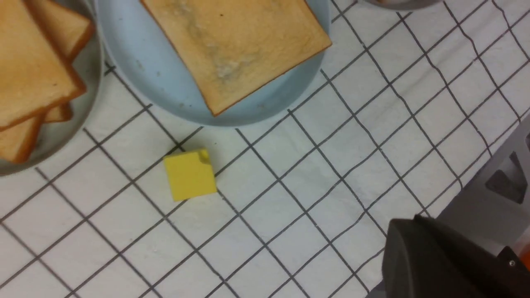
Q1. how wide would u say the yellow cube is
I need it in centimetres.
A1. 3.5cm.

